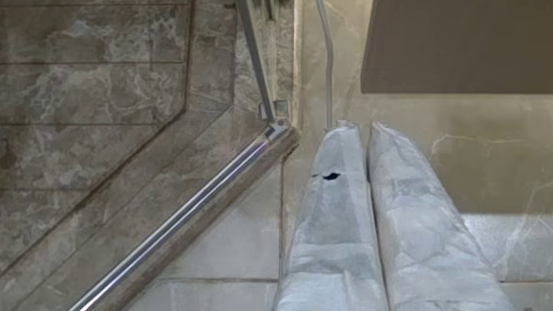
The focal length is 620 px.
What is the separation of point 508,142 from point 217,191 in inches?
13.51

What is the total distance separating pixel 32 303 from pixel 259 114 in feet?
1.02

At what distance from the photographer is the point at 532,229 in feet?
2.25

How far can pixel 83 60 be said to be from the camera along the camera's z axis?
2.456ft

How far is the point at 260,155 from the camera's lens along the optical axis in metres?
0.69

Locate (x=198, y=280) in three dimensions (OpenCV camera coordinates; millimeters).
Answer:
(-86, 137, 680)

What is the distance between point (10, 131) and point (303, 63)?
347 millimetres

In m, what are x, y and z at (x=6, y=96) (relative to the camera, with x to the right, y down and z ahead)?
(-0.314, -0.068, 0.735)

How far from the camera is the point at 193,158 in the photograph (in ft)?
2.28

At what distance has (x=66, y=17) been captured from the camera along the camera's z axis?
767 millimetres

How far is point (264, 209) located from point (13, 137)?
295 millimetres

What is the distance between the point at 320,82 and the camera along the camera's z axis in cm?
75.0

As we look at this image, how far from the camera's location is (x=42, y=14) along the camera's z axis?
0.77 meters

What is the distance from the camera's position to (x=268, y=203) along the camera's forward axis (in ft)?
2.32

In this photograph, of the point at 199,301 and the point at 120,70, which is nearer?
the point at 199,301

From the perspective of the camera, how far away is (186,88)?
73.5cm

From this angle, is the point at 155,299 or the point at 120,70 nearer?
the point at 155,299

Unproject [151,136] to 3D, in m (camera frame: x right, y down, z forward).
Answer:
(-0.143, -0.021, 0.715)

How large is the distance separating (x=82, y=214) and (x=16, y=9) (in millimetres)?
276

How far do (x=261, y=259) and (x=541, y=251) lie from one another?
314mm
